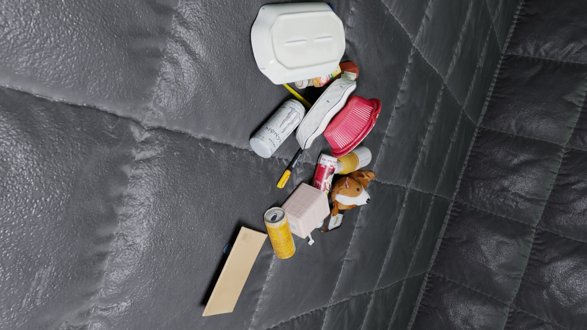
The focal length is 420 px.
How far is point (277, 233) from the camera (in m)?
1.055
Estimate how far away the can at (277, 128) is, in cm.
94.5
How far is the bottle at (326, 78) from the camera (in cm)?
104.7
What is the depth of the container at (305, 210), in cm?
112.2
